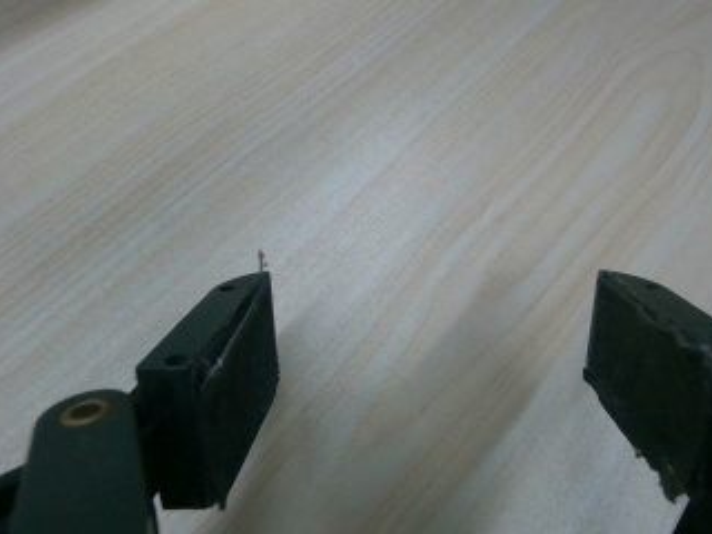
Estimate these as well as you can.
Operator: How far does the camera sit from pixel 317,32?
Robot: Looks like 15.3 centimetres.
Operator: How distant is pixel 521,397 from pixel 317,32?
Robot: Somewhere around 12.4 centimetres.
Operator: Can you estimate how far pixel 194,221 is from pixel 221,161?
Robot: Around 1.9 centimetres, point to point.
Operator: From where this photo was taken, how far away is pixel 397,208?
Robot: I'd estimate 13.1 centimetres.
